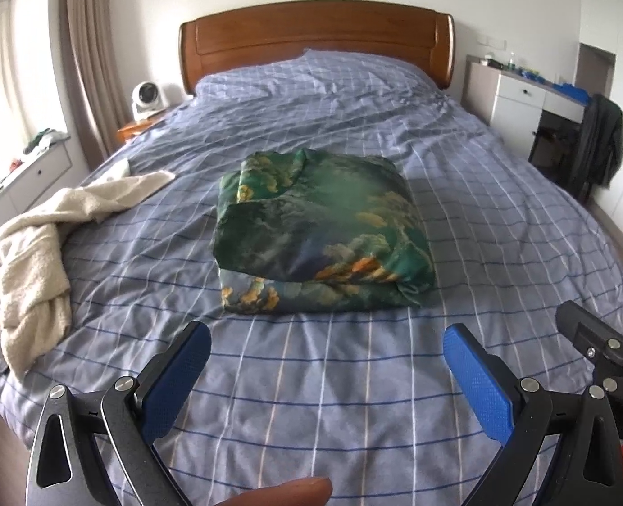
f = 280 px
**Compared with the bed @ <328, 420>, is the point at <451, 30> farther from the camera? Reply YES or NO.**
YES

